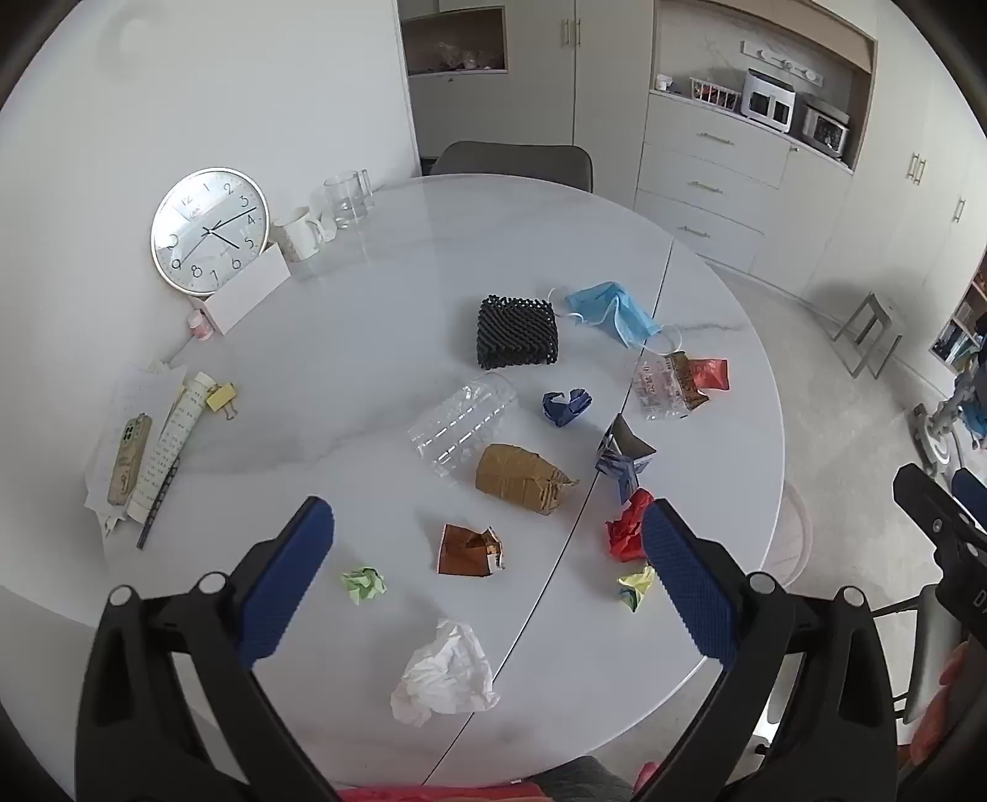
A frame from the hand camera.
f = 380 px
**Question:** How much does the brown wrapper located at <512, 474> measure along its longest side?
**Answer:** 90mm

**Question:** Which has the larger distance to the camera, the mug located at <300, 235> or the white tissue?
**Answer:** the mug

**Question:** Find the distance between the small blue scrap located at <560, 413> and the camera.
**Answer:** 430mm

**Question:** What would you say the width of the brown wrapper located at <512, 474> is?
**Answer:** 55mm

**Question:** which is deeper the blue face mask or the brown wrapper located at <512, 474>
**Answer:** the blue face mask

